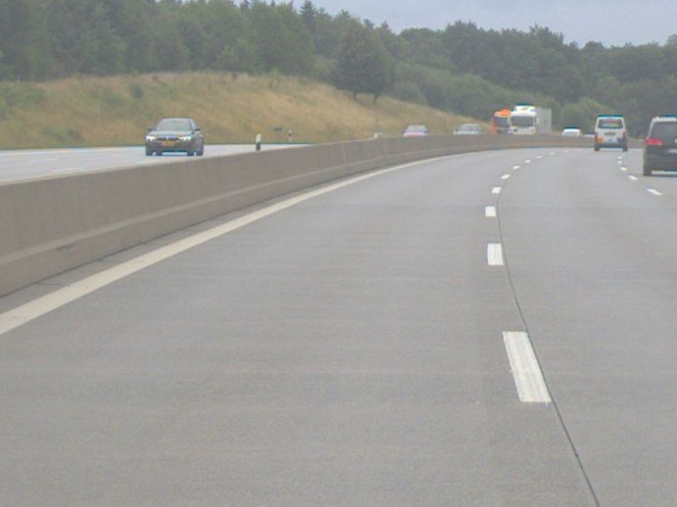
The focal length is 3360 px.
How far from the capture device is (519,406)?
17730mm

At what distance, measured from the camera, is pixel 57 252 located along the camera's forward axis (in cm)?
3038

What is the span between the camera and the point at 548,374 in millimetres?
19679

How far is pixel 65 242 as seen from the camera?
1227 inches

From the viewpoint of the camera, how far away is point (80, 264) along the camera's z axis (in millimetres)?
31560

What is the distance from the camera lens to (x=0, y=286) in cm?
2658

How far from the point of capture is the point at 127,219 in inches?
1433
